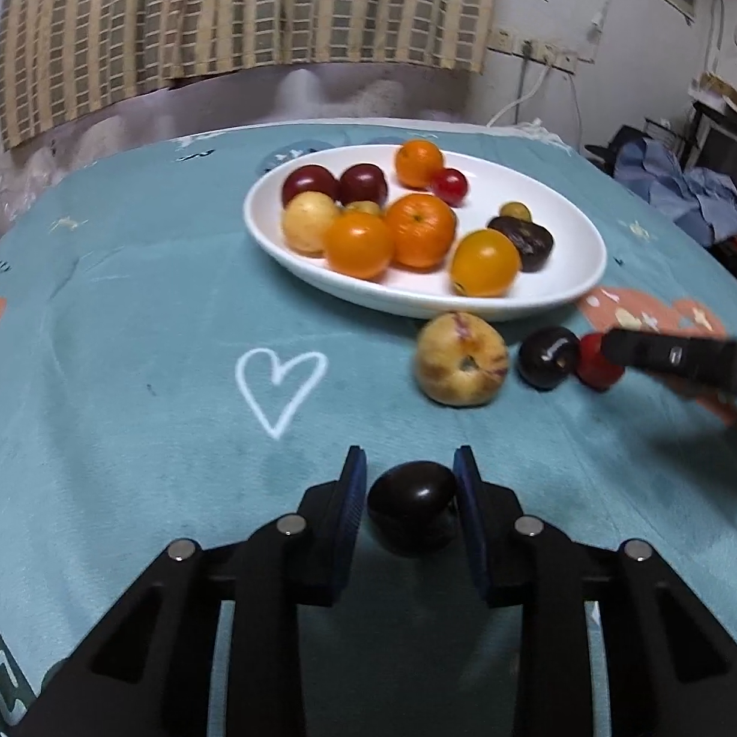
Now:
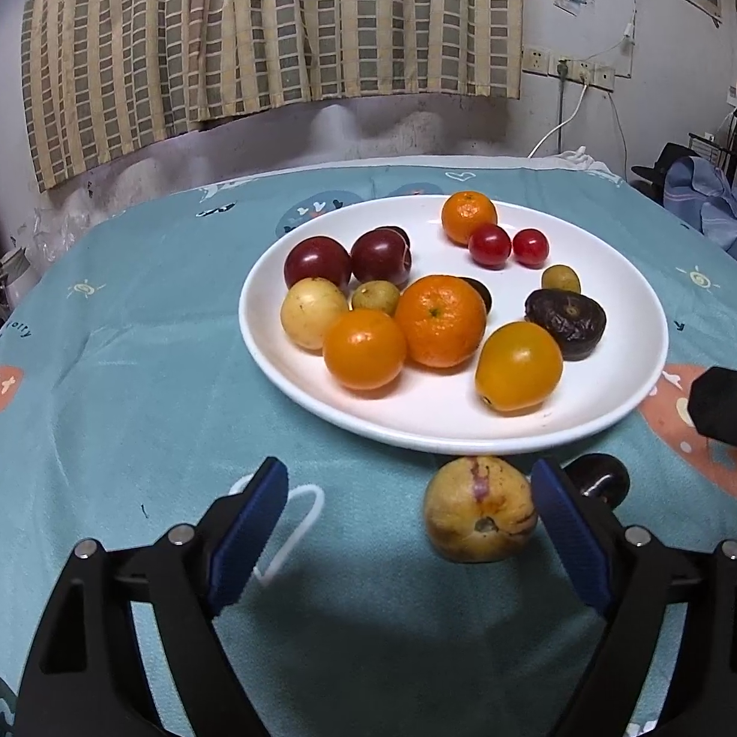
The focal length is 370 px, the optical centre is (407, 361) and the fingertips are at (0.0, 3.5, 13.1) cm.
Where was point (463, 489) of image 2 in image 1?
[449, 331]
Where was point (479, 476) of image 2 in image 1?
[461, 322]
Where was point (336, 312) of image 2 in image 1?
[333, 218]
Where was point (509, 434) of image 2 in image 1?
[479, 304]
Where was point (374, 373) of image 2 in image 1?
[369, 261]
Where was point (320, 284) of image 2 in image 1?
[319, 196]
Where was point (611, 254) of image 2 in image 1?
[558, 198]
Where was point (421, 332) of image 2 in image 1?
[406, 234]
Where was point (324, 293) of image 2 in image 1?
[323, 202]
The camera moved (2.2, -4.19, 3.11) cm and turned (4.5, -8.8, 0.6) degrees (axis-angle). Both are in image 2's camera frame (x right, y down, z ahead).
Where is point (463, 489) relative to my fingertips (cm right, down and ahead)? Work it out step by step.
In image 1: (449, 331)
Lens distortion: small
Without the rotation = (449, 331) rotated by (-4.5, 8.8, -0.6) degrees = (508, 359)
Parallax in y = 359 - 489 = -130 px
Pixels from centre = 359 - 361 = -2 px
Depth = (focal length · move down - pixels from centre · move ahead) / parallax = (370 · (-4.19) - (-2) · 3.11) / (-130) = (-1550.3 - (-6.22)) / (-130) = -1544.08 / (-130) = 11.9 cm
Right of the camera ≈ 1.9 cm
Down from the camera ≈ 4.3 cm
Offset = (right, down, depth) - fingertips = (1.9, 4.3, 11.9) - (0.0, 3.5, 13.1) = (1.9, 0.8, -1.2) cm
Between the fingers? yes
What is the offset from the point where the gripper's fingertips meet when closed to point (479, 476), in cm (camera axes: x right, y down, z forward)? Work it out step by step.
In image 1: (461, 322)
Lens distortion: small
Without the rotation = (461, 322) rotated by (-4.5, 8.8, -0.6) degrees = (520, 350)
Parallax in y = 350 - 476 = -126 px
Pixels from centre = 350 - 361 = -11 px
Depth = (focal length · move down - pixels from centre · move ahead) / parallax = (370 · (-4.19) - (-11) · 3.11) / (-126) = (-1550.3 - (-34.21)) / (-126) = -1516.09 / (-126) = 12.0 cm
Right of the camera ≈ 2.5 cm
Down from the camera ≈ 4.0 cm
Offset = (right, down, depth) - fingertips = (2.5, 4.0, 12.0) - (0.0, 3.5, 13.1) = (2.5, 0.5, -1.1) cm
Between the fingers? maybe
